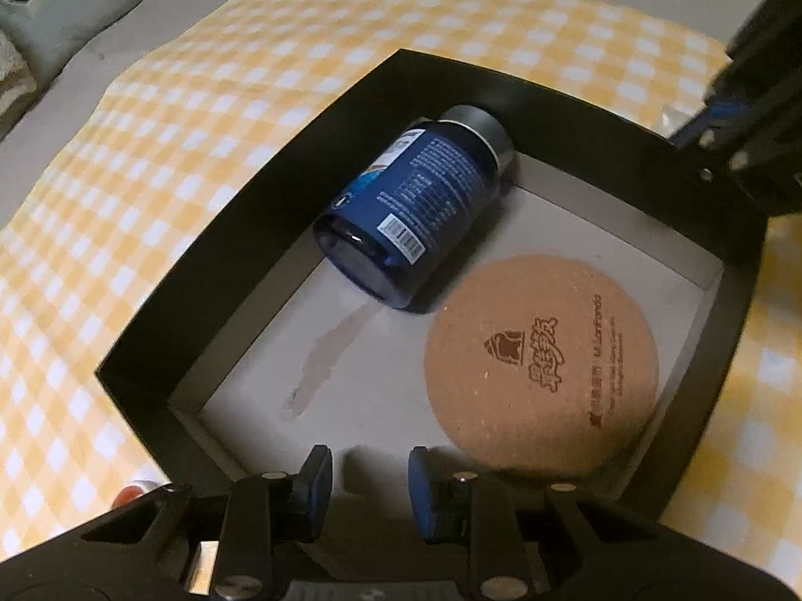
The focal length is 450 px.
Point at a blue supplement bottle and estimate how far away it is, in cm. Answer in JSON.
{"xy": [415, 209], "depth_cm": 16.5}
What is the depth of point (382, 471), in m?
0.179
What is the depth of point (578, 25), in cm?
26.4
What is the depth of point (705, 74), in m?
0.220
